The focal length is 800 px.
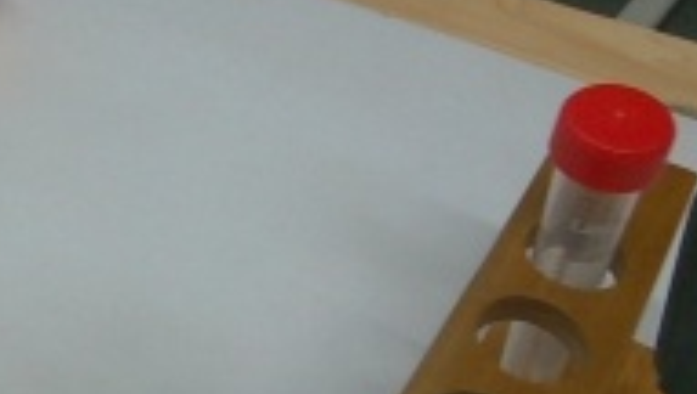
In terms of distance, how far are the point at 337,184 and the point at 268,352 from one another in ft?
0.292

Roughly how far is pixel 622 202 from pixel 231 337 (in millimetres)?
149

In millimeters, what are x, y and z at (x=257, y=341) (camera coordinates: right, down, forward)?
(-32, 50, 276)

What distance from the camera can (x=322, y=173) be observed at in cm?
34.1

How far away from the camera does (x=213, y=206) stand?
0.321m

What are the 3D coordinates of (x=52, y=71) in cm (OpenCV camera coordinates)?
(-14.8, -6.4, 38.0)

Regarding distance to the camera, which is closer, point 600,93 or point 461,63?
point 600,93

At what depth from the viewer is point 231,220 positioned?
0.316 meters

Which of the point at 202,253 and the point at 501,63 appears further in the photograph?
the point at 501,63

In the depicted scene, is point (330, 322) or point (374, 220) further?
point (374, 220)

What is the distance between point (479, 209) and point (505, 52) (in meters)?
0.148

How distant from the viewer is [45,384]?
25.4 cm

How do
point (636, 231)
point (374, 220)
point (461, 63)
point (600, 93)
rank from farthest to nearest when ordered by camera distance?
point (461, 63)
point (374, 220)
point (636, 231)
point (600, 93)

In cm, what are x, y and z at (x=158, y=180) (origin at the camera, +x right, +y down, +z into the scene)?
(-8.0, -0.7, 32.9)

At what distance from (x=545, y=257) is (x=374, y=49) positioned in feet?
0.773

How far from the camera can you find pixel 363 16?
43.1 cm

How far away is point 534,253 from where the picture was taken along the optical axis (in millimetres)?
198

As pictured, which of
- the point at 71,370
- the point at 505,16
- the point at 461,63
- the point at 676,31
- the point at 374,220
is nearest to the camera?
the point at 71,370

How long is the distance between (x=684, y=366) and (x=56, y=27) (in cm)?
38.8

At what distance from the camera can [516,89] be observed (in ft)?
1.285

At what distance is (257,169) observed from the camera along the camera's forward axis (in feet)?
1.112

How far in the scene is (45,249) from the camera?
0.296 metres

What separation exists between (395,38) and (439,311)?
0.174 meters
